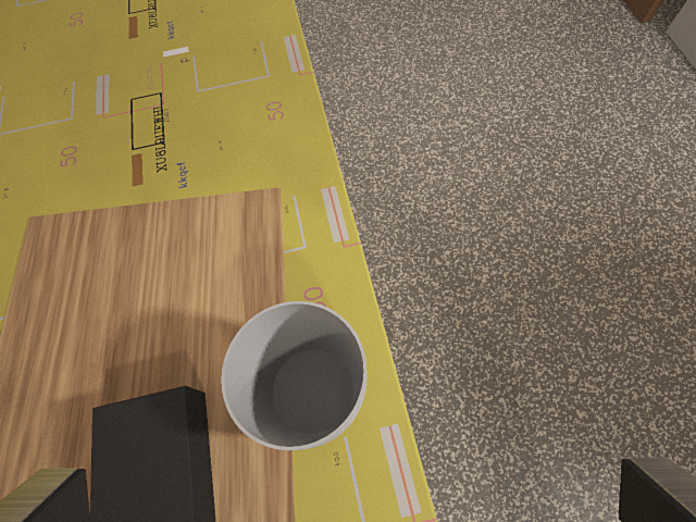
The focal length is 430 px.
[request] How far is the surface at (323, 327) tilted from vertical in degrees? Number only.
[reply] 6
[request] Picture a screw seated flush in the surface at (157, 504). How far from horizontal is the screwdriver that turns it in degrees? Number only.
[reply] 90
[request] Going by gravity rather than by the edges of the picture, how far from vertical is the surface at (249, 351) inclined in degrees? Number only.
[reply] 3
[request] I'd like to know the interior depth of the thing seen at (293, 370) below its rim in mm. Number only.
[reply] 75
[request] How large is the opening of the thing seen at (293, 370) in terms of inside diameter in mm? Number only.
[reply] 72
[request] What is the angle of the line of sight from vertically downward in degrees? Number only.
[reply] 24
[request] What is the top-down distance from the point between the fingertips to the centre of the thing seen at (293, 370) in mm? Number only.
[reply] 59
